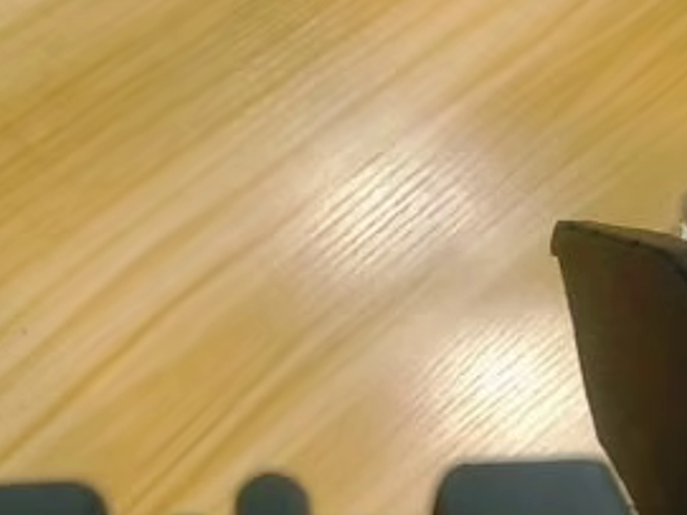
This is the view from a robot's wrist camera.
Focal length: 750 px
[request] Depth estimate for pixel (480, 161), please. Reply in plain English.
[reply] From where the picture was taken, pixel (480, 161) is about 32 cm away.
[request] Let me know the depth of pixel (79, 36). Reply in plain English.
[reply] The depth of pixel (79, 36) is 28 cm.
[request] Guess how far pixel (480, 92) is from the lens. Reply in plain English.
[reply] Pixel (480, 92) appears at a camera distance of 32 cm.
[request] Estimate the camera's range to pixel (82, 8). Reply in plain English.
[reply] Looking through the camera, pixel (82, 8) is about 28 cm away.
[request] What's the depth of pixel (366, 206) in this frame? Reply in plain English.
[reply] The camera sees pixel (366, 206) at a depth of 30 cm.
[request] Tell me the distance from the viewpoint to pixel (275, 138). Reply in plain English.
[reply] Pixel (275, 138) has a depth from the camera of 29 cm.
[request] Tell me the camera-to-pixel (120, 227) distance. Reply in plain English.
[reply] Pixel (120, 227) appears at a camera distance of 27 cm.
